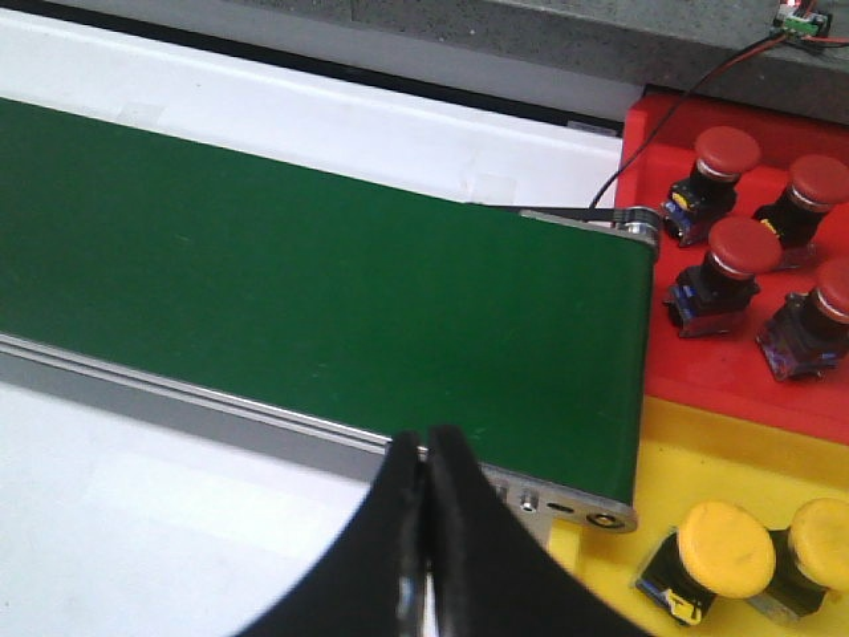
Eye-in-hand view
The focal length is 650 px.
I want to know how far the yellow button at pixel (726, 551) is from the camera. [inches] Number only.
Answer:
10.3
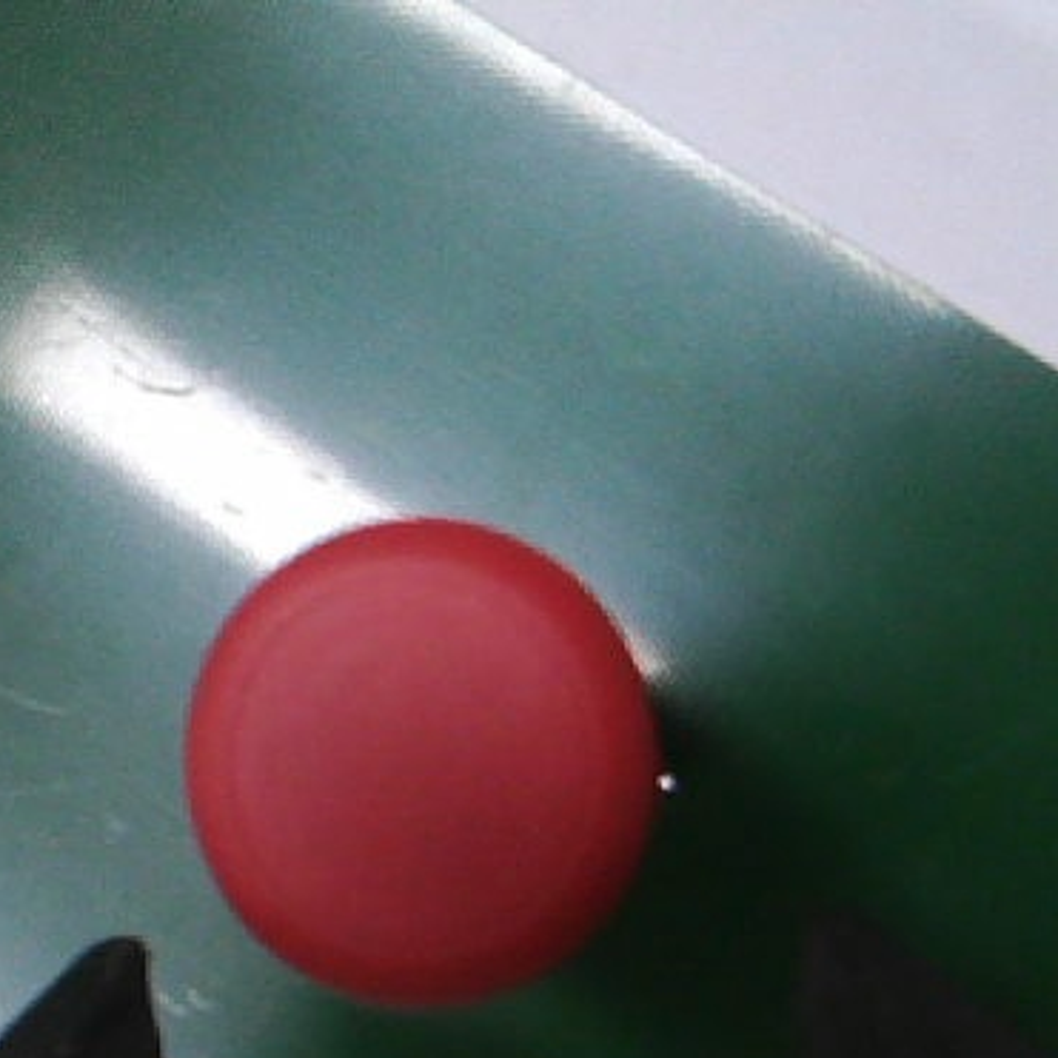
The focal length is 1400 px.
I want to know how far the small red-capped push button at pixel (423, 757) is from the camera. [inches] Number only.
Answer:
4.3
